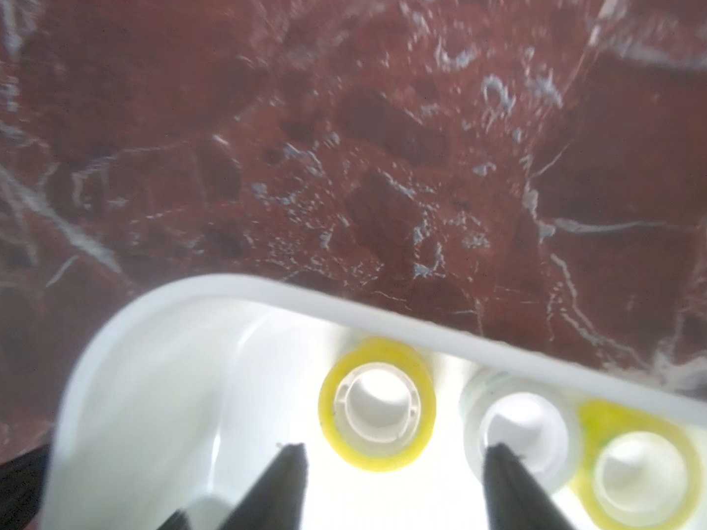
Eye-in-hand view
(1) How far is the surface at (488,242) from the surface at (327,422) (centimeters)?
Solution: It's about 9.9 cm.
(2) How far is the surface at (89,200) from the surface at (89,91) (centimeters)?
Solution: It's about 4.7 cm.
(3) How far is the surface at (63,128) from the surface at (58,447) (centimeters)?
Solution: It's about 14.0 cm.
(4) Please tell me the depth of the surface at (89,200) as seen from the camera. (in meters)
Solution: Looks like 0.175 m.
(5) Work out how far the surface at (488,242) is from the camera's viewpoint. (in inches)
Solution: About 5.6 in from the camera.
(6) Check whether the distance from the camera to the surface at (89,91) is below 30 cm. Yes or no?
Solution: Yes.
